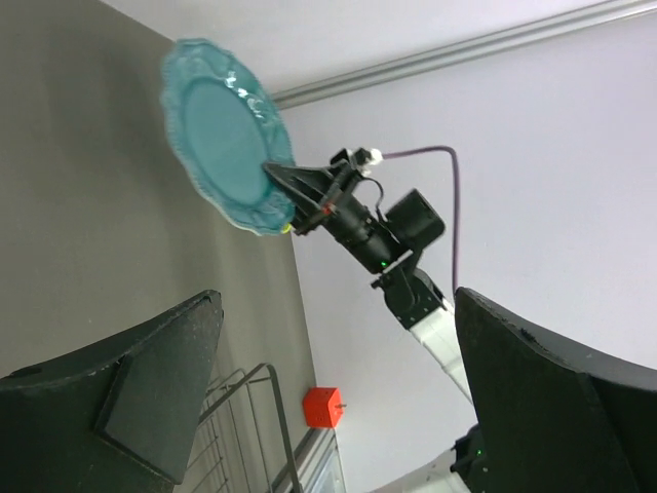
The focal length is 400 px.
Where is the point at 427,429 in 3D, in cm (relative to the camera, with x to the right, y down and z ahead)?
(20.4, 39.7, 86.6)

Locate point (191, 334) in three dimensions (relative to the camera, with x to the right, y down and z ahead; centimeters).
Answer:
(-4.3, 2.6, 11.9)

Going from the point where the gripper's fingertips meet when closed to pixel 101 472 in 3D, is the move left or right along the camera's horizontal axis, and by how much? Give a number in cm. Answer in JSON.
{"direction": "left", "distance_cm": 4.6}

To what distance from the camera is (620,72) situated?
69.9 centimetres

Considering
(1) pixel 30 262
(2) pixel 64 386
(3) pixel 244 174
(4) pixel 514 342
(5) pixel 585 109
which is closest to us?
(2) pixel 64 386

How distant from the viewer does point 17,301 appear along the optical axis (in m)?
0.33

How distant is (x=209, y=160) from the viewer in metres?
0.41

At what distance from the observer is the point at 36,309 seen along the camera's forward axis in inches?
13.40

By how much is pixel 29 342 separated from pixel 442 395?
2.453ft

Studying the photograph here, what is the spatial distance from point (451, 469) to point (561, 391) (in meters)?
0.53

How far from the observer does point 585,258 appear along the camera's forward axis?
2.449 ft

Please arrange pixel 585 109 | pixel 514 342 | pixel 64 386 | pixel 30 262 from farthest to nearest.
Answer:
pixel 585 109 → pixel 30 262 → pixel 514 342 → pixel 64 386

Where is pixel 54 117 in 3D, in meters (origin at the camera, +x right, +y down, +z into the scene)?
(-0.266, -0.124, 0.378)

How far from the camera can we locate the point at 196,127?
38.7 centimetres

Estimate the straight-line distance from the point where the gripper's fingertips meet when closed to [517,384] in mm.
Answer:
71

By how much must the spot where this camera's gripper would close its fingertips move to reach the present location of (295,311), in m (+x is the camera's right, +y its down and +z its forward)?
(-0.081, 0.114, 0.683)

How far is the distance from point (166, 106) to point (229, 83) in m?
0.13

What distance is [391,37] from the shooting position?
0.69 meters

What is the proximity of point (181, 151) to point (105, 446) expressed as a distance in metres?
0.29

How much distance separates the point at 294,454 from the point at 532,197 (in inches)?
26.09

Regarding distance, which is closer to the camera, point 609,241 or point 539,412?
point 539,412

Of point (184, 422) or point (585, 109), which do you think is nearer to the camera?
point (184, 422)

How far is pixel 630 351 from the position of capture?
2.432ft

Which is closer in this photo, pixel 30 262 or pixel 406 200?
pixel 30 262

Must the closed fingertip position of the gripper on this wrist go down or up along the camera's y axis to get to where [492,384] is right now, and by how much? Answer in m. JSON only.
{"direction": "down", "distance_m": 0.019}

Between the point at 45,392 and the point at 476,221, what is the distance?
2.649 ft

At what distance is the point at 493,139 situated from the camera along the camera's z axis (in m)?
0.77
